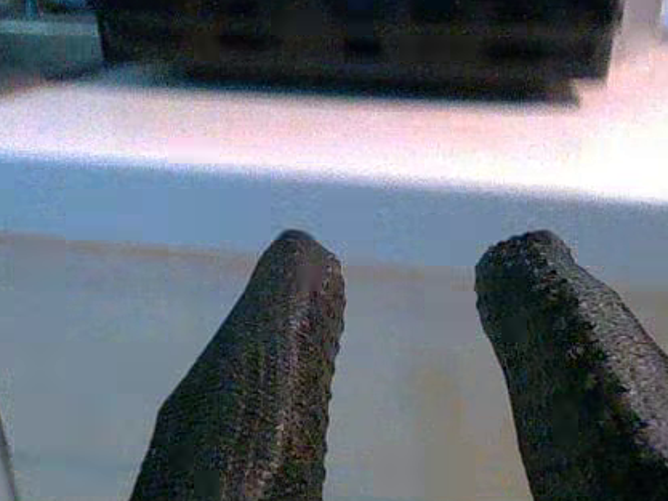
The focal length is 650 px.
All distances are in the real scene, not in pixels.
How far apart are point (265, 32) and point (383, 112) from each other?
8.8 centimetres

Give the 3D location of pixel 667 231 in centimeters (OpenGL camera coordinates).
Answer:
(11.7, 0.7, -22.0)

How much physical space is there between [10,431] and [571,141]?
0.310 metres

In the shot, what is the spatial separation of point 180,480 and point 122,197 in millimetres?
207

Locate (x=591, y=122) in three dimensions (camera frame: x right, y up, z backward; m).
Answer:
(0.134, 0.067, -0.323)

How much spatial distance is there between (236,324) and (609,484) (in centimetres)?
4.4

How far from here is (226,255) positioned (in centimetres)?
26.0

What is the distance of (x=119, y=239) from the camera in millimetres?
260

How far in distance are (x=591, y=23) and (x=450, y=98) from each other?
0.275 feet

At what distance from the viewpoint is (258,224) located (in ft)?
0.809

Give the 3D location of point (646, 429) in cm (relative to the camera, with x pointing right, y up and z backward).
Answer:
(3.0, -1.7, -6.0)

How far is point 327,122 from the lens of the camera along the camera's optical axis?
31.2 cm

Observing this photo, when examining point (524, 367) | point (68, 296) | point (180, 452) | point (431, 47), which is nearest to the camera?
point (180, 452)

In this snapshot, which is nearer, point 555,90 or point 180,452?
point 180,452

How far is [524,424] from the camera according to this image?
0.086 m

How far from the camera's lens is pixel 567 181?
0.234 metres

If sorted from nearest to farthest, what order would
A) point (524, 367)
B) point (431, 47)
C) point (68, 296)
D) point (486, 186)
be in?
point (524, 367)
point (486, 186)
point (68, 296)
point (431, 47)

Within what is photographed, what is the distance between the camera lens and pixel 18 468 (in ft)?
1.145

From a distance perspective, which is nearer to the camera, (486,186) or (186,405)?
(186,405)

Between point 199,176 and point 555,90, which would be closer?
point 199,176

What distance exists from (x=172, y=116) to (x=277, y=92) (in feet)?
0.233

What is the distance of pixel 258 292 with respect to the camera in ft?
0.282

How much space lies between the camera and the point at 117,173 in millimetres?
252
